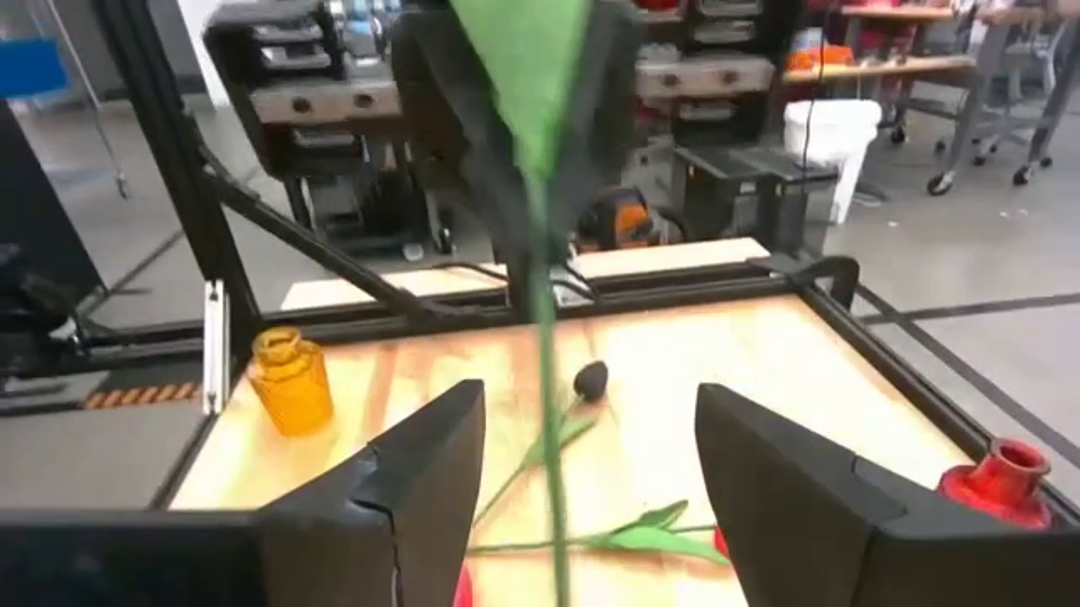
1. To stop the green leaf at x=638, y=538 from being pushed sideways into the red vase at x=996, y=486, which side of the green leaf should a stopper go on, left or right, as the camera sees it?
right
2. Would the red vase at x=996, y=486 need a longer hook than the yellow vase at x=287, y=376 to pull it in to the camera?
no
3. If a gripper meant to grasp the rightmost of the yellow vase at x=287, y=376 or the green leaf in the image slipped onto the other one, which did it end up grasping?
the yellow vase
4. If you widened the canvas to add room next to the yellow vase at x=287, y=376 on the side away from the red vase at x=996, y=486, which edge would you extend, right or left?
left
